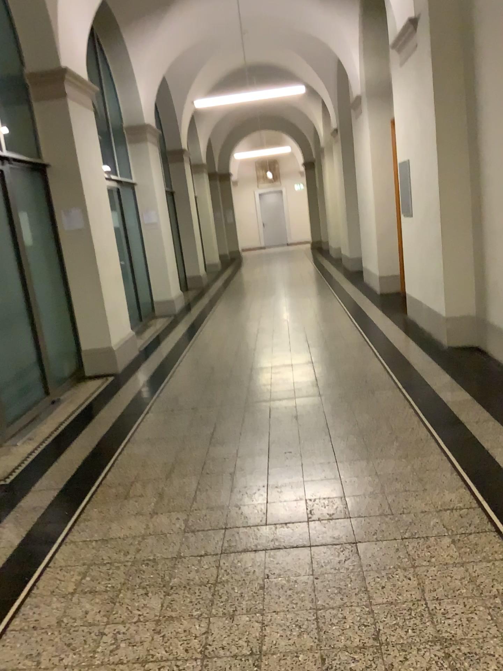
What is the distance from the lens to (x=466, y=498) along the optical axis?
267cm

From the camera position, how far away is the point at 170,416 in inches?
171

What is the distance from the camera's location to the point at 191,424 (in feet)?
13.5

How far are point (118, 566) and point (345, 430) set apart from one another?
1.75 meters

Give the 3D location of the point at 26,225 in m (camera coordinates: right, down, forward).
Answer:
(-1.98, -0.91, 4.93)

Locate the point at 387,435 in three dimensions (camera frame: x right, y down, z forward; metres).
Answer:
(0.86, 0.67, 3.51)

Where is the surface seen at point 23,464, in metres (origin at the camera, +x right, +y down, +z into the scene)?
(-1.51, 0.90, 3.72)

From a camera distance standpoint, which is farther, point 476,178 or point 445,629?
point 476,178

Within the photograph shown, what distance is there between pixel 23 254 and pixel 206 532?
3268 mm

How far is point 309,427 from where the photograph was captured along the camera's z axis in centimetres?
380

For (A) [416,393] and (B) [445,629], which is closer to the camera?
(B) [445,629]

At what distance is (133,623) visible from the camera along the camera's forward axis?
2.11m

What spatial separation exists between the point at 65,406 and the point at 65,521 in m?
2.04

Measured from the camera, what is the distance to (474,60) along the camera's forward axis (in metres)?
4.52

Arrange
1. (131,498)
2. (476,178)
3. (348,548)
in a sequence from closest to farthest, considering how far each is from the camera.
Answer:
(348,548), (131,498), (476,178)

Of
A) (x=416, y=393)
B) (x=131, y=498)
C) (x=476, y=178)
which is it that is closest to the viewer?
(x=131, y=498)

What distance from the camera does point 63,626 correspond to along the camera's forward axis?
2141 mm

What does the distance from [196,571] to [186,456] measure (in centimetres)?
124

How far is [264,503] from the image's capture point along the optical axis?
288 cm

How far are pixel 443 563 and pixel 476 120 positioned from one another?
3.75 m

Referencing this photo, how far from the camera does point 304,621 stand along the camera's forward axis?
2.02 meters

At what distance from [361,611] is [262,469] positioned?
130 cm
